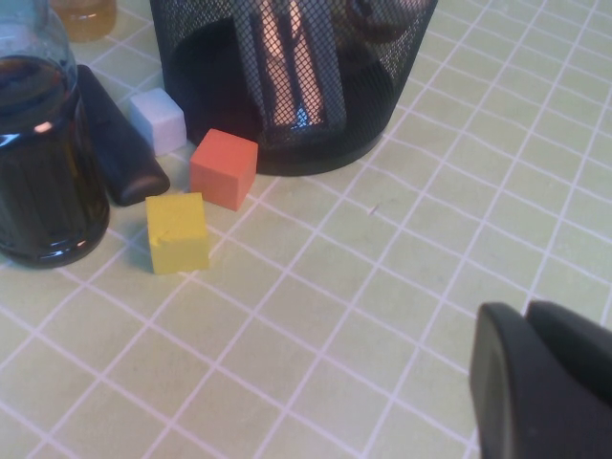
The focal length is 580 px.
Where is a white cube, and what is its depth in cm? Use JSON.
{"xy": [156, 115], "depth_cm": 41.4}
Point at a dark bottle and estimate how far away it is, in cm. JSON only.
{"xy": [54, 203], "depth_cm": 32.8}
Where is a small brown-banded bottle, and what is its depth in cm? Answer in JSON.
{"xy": [88, 19], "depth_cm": 49.5}
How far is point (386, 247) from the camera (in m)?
0.410
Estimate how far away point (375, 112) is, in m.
0.443
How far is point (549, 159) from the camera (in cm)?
48.6
